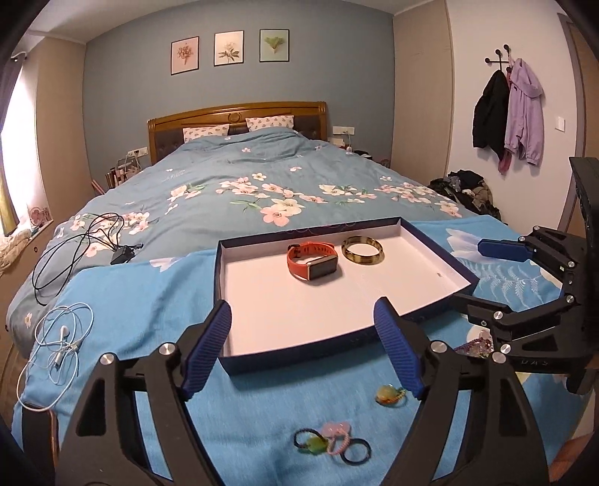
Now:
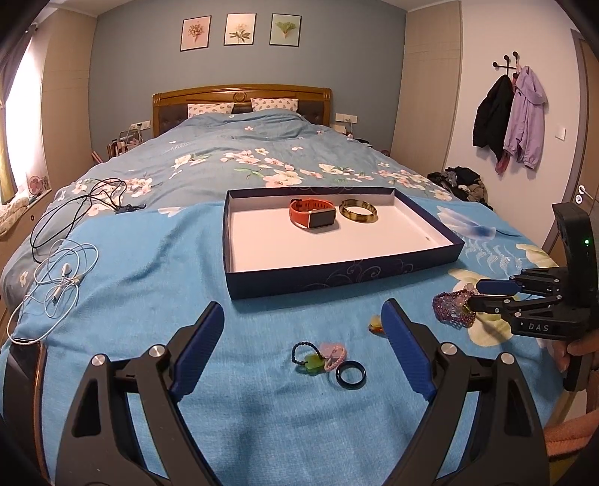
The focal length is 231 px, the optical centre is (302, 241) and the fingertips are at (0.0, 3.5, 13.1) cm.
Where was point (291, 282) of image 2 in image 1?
[290, 358]
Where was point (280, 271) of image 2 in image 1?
[276, 352]
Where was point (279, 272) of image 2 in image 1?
[275, 353]
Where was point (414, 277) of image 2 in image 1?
[425, 328]
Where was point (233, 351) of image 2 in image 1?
[234, 433]
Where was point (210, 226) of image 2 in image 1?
[203, 284]
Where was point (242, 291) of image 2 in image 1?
[239, 367]
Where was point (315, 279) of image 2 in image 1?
[316, 352]
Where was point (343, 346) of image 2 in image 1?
[347, 425]
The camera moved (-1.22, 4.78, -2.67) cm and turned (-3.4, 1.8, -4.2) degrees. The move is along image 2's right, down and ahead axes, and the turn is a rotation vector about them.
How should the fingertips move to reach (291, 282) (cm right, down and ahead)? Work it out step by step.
Match in image 1: (290, 358)
Lens distortion: too large to triangulate
Depth ≈ 20.3 cm
Right of the camera = (x − centre x) × depth ÷ focal length = (291 − 302) × 20.3 ÷ 231 = -1.0 cm
Down from the camera = (y − centre y) × depth ÷ focal length = (282 − 241) × 20.3 ÷ 231 = 3.6 cm
From the fingertips = (right, down, depth) − fingertips = (-1.0, 3.6, 20.3) − (0.0, 3.5, 13.1) = (-1.0, 0.1, 7.2) cm
Between the fingers? no
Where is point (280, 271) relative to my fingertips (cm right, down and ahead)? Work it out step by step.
Match in image 1: (276, 352)
Lens distortion: too large to triangulate
Depth ≈ 19.2 cm
Right of the camera = (x − centre x) × depth ÷ focal length = (280 − 302) × 19.2 ÷ 231 = -1.8 cm
Down from the camera = (y − centre y) × depth ÷ focal length = (271 − 241) × 19.2 ÷ 231 = 2.5 cm
From the fingertips = (right, down, depth) − fingertips = (-1.8, 2.5, 19.2) − (0.0, 3.5, 13.1) = (-1.8, -1.0, 6.1) cm
Between the fingers? no
